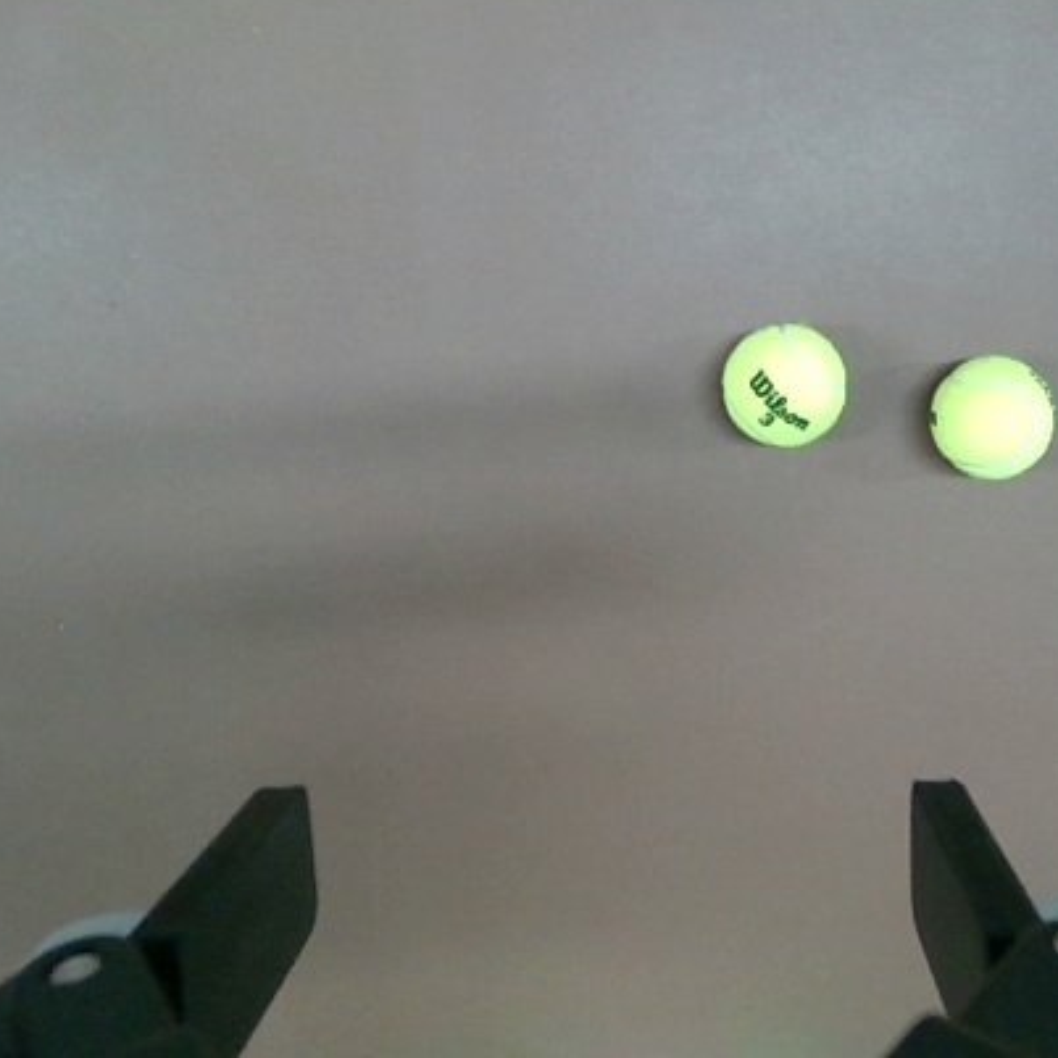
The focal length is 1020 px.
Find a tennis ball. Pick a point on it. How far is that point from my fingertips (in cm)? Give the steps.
Where the fingertips would meet: pixel (612, 801), depth ≈ 16.4 cm
Tennis ball: pixel (782, 380), depth ≈ 53.3 cm
Ahead = object depth - fingertip depth = 53.3 - 16.4 = 36.9 cm
Right of the fingertips ≈ 6.5 cm
Down from the fingertips ≈ -8.6 cm
Distance = √(ahead² + right² + down²) = √(36.9² + 6.5² + (-8.6)²) = 38.4 cm
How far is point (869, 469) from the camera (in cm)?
60.2
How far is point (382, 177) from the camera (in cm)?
57.7
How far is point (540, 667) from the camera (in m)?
0.624
